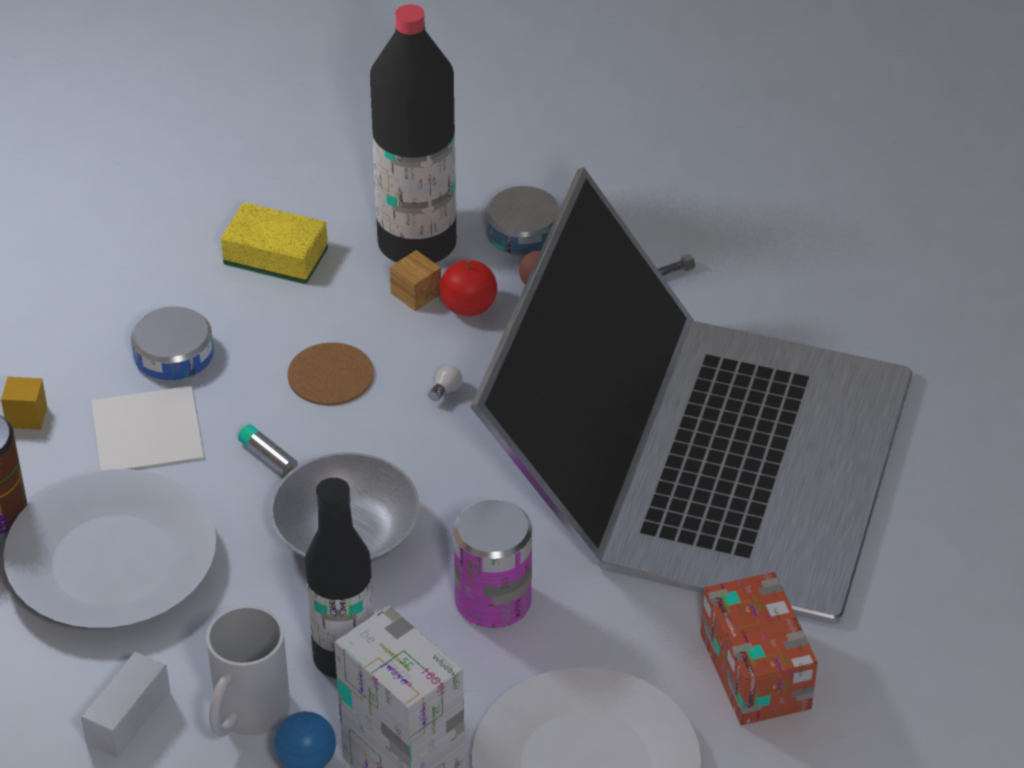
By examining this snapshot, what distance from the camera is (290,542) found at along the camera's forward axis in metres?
2.54

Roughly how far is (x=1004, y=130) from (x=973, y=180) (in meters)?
0.10

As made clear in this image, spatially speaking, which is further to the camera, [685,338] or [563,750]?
[685,338]

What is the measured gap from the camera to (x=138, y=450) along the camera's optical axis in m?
2.66

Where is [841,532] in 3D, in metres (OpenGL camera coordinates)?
(0.325, -0.146, -2.567)

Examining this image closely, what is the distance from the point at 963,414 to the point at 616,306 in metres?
0.38

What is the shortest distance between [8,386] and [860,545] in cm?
87.8

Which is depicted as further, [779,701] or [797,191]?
[797,191]

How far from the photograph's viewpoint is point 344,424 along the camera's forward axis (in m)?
2.69

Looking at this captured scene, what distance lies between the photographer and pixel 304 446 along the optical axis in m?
2.67

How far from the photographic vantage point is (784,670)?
237.2 cm

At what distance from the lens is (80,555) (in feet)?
8.38

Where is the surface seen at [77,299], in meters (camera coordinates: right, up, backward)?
(-0.470, 0.091, -2.819)

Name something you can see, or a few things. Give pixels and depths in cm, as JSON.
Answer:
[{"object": "laptop", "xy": [685, 424], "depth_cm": 267.0}, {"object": "box", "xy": [758, 648], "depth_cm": 238.9}]

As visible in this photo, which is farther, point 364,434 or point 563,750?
point 364,434

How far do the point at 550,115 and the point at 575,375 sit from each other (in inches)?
21.86

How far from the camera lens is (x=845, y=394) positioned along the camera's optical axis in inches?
106.38

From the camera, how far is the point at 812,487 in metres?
2.61
